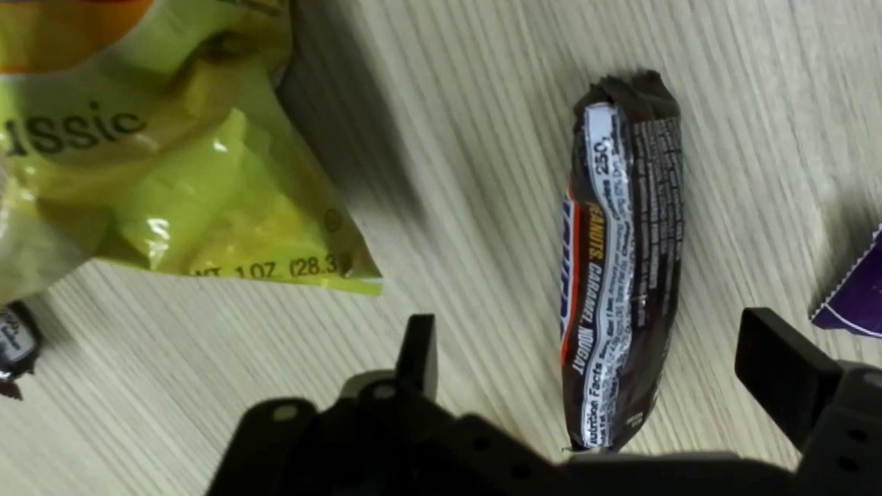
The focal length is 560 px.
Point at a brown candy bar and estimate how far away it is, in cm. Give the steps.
Pixel: (623, 269)
Edge pixels: (562, 259), (681, 262)
Size in pixels = sqrt((681 - 562)^2 + (262 - 259)^2) = 119 px
True size ≈ 3.6 cm
Depth = focal length * true size / size in pixels = 560 * 3.6 / 119 = 16.9 cm
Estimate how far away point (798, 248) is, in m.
0.189
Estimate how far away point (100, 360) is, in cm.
23.2
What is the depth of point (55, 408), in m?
0.245
